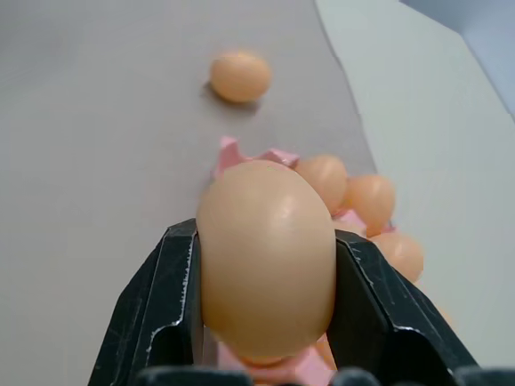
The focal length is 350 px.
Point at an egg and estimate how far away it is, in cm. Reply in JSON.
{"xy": [265, 258], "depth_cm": 7.8}
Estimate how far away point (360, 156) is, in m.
0.335
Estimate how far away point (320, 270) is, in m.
0.080
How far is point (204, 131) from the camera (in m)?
0.264
